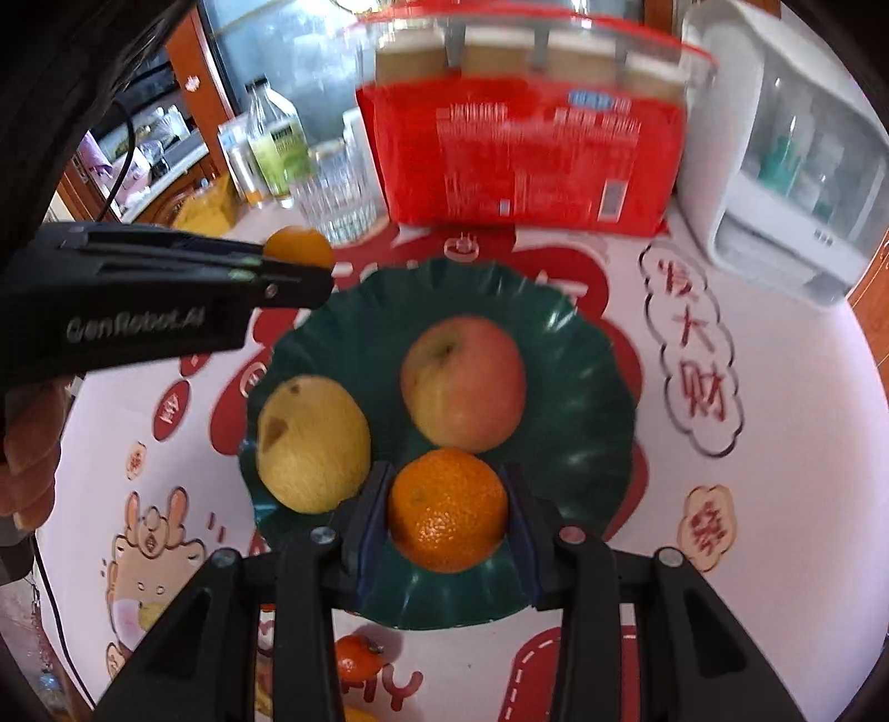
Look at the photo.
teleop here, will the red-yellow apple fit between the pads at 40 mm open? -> No.
